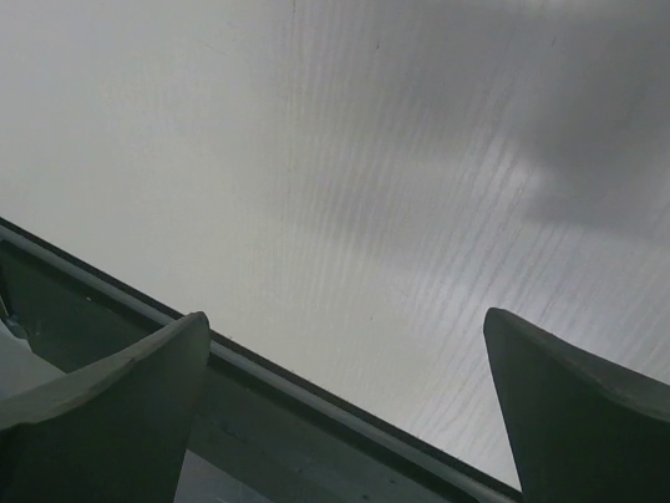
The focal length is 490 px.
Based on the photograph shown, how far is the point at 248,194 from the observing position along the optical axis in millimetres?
228

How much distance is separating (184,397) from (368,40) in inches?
5.00

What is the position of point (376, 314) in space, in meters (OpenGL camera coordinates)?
(0.020, -0.029, -0.229)

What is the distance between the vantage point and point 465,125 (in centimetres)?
16.3

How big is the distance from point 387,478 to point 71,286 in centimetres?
26.5

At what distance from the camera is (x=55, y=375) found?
0.470m

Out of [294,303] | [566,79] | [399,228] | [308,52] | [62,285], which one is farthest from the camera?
[62,285]

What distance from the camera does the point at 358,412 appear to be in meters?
0.279

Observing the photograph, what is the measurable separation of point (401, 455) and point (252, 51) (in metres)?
0.232

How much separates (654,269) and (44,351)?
18.71 inches

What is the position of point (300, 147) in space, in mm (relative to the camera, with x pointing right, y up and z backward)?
(-14, 43, -200)

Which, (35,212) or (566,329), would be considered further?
(35,212)

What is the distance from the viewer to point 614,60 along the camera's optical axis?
13.3 cm

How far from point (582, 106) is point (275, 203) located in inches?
5.16

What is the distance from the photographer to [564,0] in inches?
5.21

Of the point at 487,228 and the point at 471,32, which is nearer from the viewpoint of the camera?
the point at 471,32

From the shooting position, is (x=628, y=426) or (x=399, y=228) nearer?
(x=628, y=426)

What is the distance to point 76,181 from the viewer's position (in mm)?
288

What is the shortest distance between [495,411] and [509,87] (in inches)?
5.89

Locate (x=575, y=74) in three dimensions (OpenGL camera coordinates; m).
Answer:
(0.071, 0.052, -0.140)

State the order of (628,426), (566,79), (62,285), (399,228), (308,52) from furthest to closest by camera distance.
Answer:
(62,285) > (399,228) > (308,52) > (566,79) > (628,426)

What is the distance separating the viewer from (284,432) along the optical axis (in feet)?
1.063

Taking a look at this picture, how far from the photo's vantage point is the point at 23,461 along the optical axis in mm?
66
